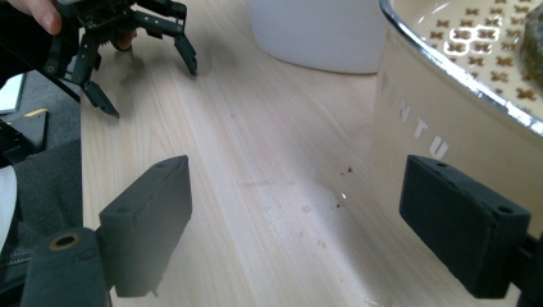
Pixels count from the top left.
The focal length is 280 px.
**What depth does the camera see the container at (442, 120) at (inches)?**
4.2 inches

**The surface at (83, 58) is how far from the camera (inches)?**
10.6 inches

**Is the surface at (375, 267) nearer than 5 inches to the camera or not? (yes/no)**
No

